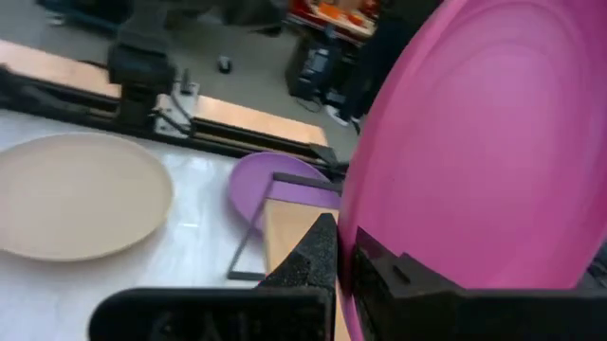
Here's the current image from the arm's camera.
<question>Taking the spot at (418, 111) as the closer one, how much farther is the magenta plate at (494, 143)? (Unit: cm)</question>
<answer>The magenta plate at (494, 143) is 2.1 cm farther back.</answer>
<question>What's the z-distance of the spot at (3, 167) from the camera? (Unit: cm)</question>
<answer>Maybe 33.9 cm.</answer>
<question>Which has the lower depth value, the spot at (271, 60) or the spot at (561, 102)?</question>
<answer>the spot at (561, 102)</answer>
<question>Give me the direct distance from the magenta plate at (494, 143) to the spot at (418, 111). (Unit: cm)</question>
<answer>Straight line: 4.7 cm.</answer>
